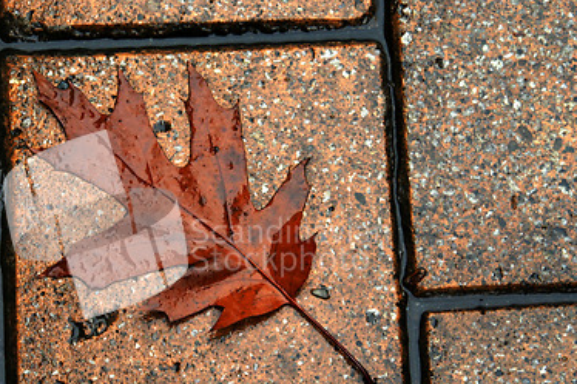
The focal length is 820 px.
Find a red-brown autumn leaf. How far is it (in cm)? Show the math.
Position in the image: (207, 207)
Opposite edges: (34, 74), (374, 383)
Span in pixels = √((374 − 34)² + (383 − 74)²) = 459 px
Actual span ≈ 13.9 cm
Distance = focal length × actual span ÷ span in pixels = 820 × 13.9 ÷ 459 = 24.8 cm
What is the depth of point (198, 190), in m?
0.246
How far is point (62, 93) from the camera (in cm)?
25.6
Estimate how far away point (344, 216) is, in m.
0.259
